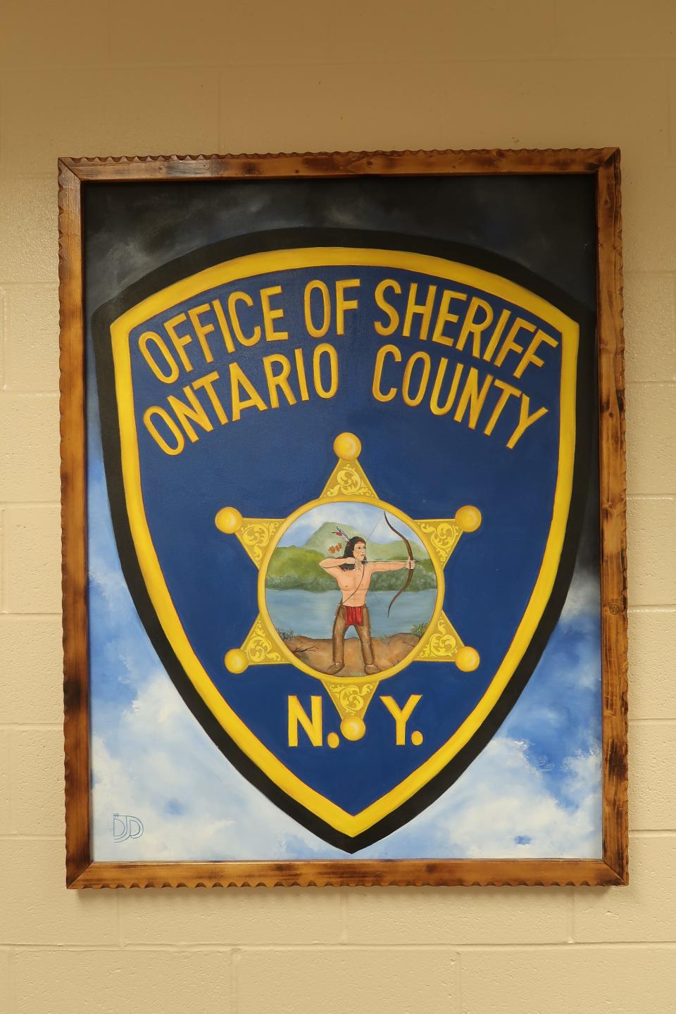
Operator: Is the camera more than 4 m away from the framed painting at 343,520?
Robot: no
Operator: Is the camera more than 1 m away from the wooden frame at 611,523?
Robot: yes
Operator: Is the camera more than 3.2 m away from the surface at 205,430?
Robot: no
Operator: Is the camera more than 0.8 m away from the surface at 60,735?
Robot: yes
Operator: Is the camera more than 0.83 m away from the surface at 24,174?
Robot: yes
